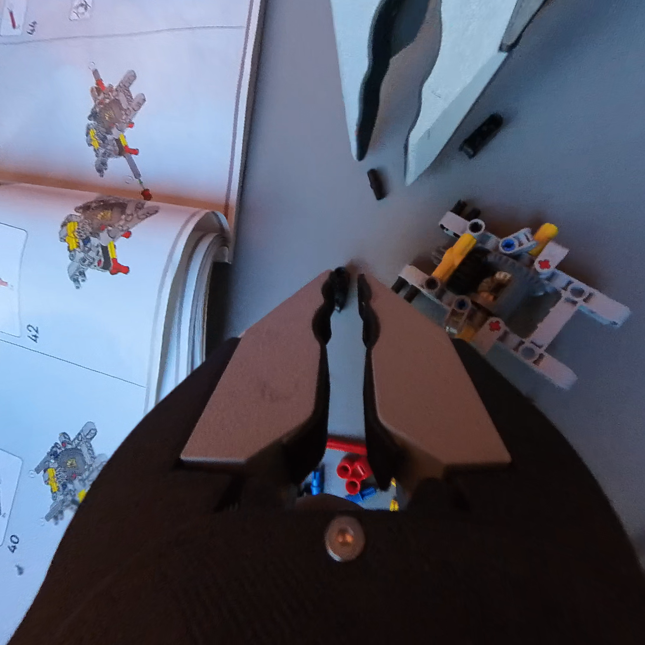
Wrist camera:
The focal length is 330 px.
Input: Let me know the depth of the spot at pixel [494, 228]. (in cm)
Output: That's 15.8 cm.
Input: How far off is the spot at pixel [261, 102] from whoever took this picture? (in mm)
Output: 192 mm, roughly.
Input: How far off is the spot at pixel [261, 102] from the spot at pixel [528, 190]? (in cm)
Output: Just about 15.6 cm.
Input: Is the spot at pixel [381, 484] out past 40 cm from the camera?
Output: No
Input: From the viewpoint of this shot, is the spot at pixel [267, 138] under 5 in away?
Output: No
